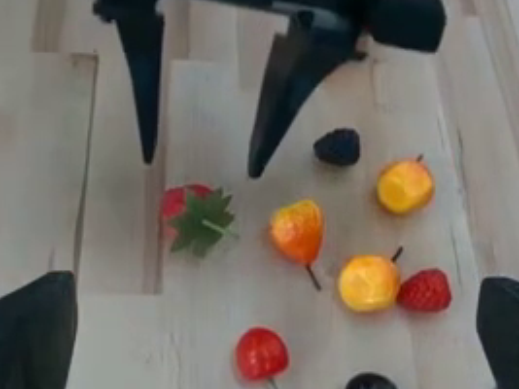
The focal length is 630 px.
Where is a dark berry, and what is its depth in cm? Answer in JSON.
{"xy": [337, 148], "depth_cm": 36.2}
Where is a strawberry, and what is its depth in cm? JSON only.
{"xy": [426, 288], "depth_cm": 32.6}
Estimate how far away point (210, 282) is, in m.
0.331
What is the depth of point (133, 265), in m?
0.330
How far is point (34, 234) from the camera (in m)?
0.331
